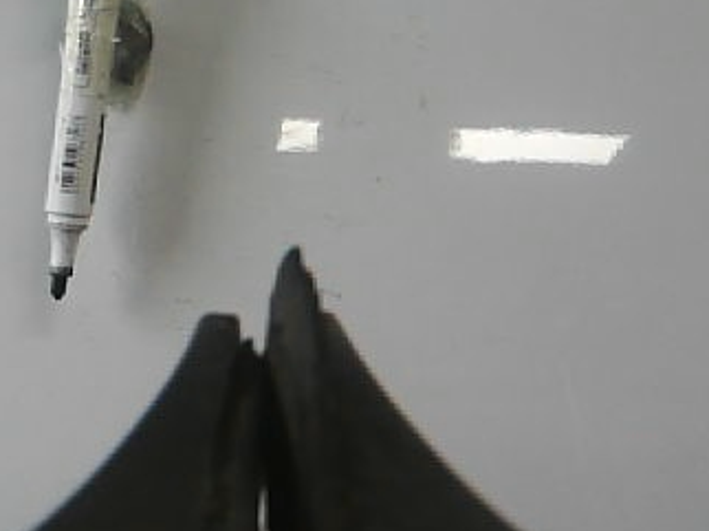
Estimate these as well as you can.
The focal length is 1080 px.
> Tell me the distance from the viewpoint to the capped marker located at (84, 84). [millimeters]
315 millimeters
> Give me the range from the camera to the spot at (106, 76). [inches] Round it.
13 inches
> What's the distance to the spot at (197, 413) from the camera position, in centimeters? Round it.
10 centimeters
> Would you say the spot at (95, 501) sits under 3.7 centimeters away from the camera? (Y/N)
N
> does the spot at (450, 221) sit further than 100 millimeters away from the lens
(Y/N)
Y
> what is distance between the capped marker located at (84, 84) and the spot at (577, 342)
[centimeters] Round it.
18 centimeters
